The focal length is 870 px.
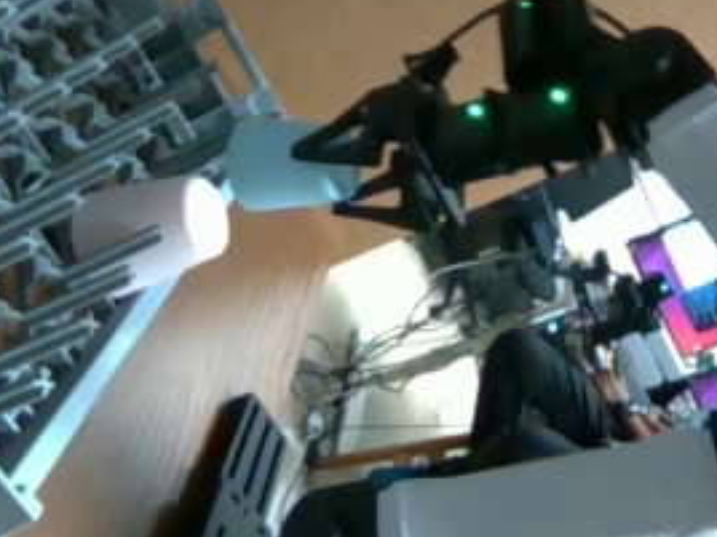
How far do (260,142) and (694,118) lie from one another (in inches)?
12.21

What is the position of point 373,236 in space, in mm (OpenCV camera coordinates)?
(20, -41, 1084)

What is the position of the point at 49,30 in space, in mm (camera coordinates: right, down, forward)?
(-233, -180, 660)

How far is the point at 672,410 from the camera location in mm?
2414

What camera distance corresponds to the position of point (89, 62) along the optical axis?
0.593 m

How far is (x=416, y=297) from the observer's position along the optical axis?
3470 millimetres

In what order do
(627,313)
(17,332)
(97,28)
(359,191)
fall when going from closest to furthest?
(17,332) < (359,191) < (97,28) < (627,313)

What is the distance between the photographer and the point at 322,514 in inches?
20.81

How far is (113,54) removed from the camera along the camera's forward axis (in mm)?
692

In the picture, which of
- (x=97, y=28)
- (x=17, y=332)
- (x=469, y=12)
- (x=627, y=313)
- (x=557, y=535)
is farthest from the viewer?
(x=627, y=313)

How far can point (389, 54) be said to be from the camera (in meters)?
0.930

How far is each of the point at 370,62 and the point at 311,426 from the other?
1977mm

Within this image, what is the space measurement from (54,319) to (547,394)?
170.7cm

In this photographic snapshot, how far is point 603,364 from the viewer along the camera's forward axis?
240.6 cm

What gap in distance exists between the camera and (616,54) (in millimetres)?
541

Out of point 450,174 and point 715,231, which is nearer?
point 715,231

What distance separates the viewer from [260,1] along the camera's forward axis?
0.921 meters

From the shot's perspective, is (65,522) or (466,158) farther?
(466,158)

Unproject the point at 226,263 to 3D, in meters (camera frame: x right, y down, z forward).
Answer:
(-0.121, -0.006, 0.809)

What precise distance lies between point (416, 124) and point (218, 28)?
270 millimetres

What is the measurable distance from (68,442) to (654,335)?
2.126 metres

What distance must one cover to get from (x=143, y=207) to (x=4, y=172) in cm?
9.0

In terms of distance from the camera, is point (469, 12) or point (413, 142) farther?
point (469, 12)
